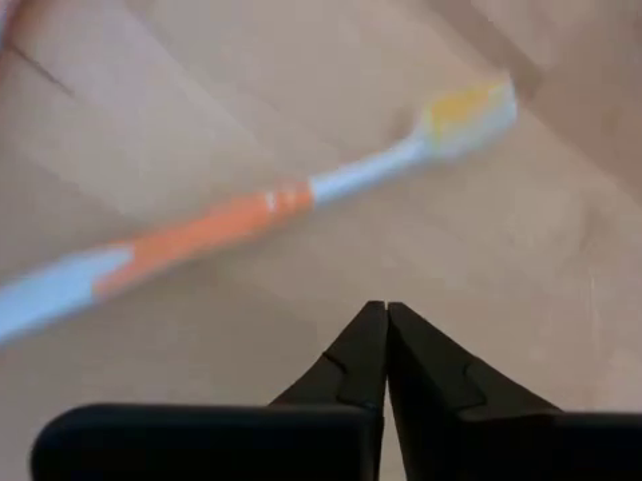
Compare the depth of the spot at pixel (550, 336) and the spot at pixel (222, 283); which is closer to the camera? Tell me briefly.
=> The spot at pixel (222, 283), by the look of it.
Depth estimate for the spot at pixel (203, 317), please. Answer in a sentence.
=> It's 13.1 centimetres away.
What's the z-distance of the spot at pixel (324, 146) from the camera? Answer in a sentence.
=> The depth is 13.2 centimetres.
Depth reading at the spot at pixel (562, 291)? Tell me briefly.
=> Maybe 15.1 centimetres.
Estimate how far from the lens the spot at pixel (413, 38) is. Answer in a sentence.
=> That's 13.3 centimetres.
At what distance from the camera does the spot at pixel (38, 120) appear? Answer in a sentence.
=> It's 11.8 centimetres away.
